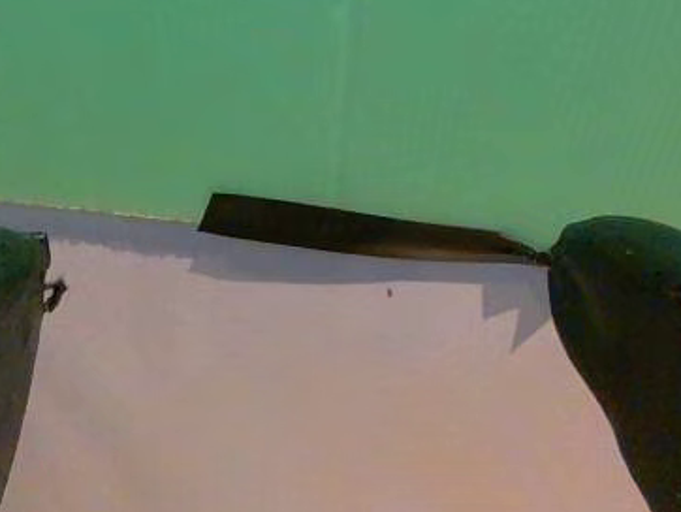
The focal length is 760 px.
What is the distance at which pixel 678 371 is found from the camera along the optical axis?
0.08 metres

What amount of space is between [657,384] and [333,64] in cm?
13.5

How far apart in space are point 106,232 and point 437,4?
0.13 metres

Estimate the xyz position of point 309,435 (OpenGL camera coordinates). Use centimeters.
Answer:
(-1.3, -6.9, -30.6)

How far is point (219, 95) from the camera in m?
0.21

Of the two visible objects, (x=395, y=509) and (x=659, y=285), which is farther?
(x=395, y=509)

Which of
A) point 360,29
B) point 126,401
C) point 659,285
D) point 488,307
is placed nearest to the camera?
point 659,285

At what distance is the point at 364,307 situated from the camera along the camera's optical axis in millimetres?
259

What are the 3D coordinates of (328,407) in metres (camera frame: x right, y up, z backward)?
(-0.005, -0.056, -0.294)

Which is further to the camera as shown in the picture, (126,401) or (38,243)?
(126,401)

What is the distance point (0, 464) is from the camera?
8.2cm

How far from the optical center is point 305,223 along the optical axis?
0.23m

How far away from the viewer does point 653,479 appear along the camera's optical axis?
3.45 inches

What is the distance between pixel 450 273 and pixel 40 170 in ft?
0.43

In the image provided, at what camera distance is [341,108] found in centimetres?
20.7

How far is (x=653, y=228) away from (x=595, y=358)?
17 mm

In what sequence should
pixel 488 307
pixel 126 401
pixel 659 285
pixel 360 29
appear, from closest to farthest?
pixel 659 285
pixel 360 29
pixel 488 307
pixel 126 401

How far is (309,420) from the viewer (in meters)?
0.30

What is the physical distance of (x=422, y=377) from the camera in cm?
27.9

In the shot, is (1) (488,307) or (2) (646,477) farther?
(1) (488,307)

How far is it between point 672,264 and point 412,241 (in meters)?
0.15

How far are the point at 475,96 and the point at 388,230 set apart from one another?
0.05 m

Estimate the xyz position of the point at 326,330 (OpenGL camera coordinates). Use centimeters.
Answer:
(-0.5, -2.5, -26.7)
